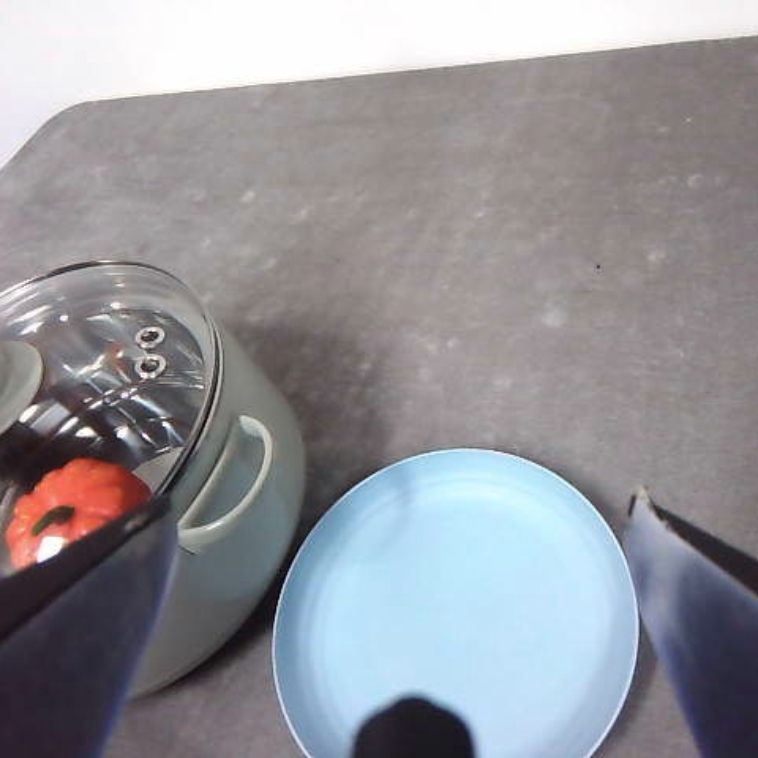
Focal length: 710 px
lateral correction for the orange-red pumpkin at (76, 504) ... left
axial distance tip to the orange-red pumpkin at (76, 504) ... 0.230 m
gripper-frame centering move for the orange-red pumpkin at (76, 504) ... left 0.181 m and down 0.138 m
